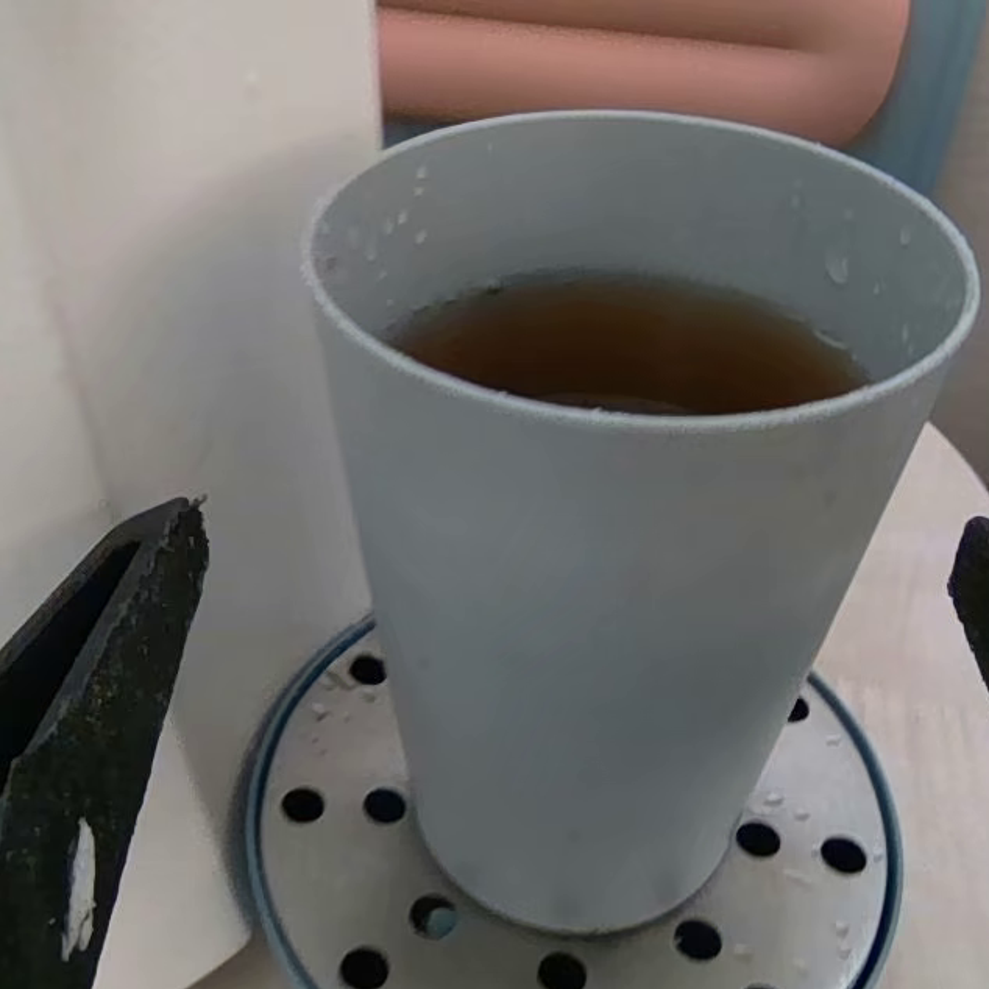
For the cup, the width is 0.070 meters.
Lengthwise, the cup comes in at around 0.109 meters.
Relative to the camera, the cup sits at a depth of 0.106 meters.
